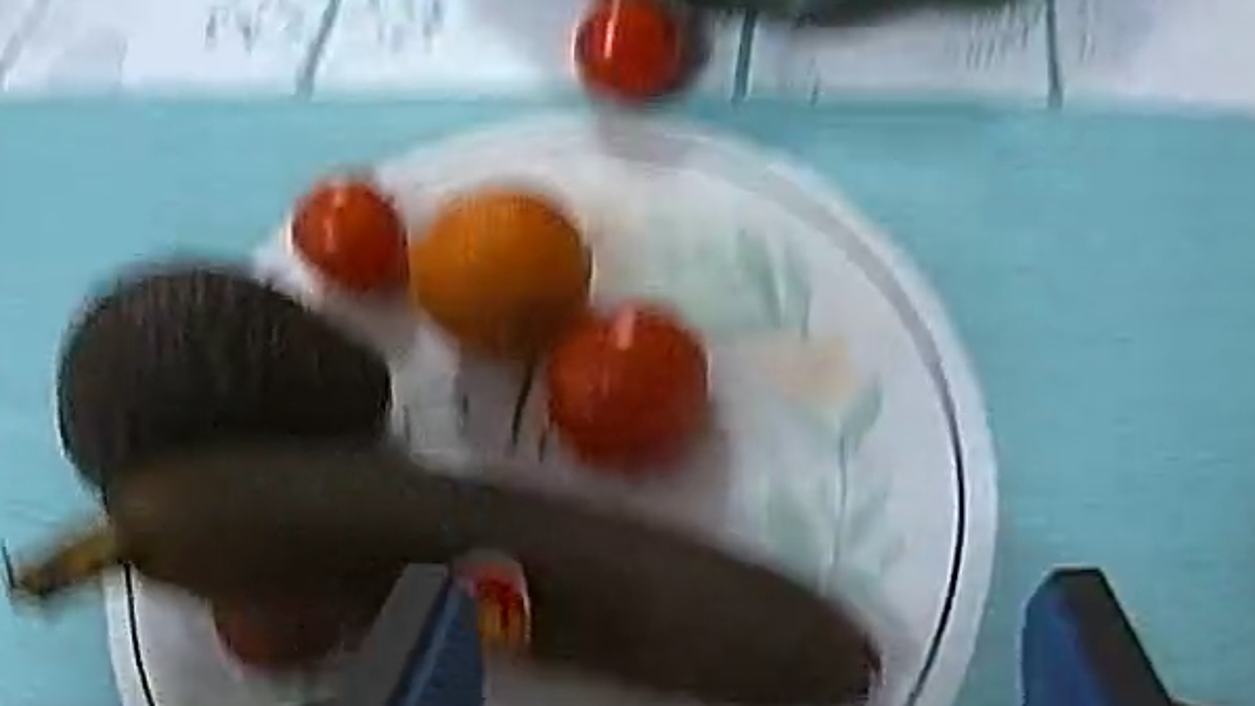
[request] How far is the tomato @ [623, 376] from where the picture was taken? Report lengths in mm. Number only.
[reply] 257
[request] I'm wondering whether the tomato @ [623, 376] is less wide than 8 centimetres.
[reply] Yep
